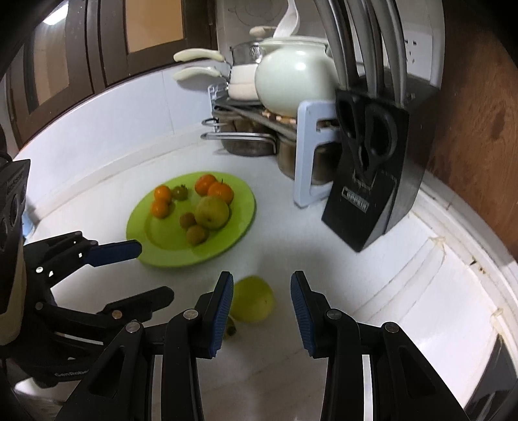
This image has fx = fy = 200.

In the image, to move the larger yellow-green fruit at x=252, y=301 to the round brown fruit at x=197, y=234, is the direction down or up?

Up

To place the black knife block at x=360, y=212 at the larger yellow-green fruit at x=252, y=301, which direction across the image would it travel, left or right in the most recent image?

Left

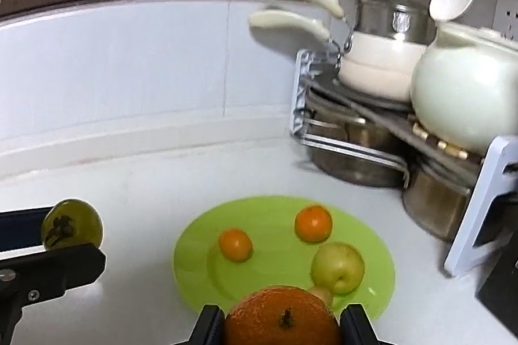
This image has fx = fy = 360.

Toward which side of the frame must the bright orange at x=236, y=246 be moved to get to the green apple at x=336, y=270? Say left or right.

Right

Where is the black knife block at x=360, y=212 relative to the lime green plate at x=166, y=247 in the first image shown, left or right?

Right

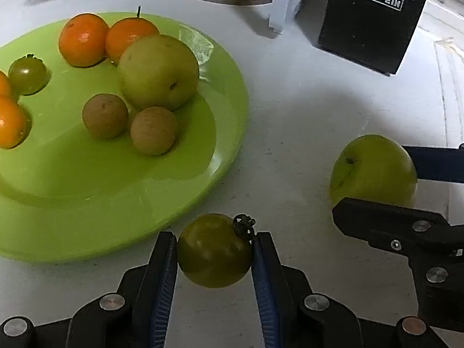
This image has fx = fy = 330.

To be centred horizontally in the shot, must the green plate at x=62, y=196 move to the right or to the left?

Right

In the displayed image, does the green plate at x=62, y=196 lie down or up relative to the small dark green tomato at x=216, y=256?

Up

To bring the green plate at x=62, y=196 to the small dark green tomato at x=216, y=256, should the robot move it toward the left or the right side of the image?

Right

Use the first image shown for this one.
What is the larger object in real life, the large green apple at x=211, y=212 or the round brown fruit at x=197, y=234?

The large green apple

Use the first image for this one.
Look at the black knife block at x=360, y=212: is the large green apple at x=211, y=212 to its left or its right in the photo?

Left

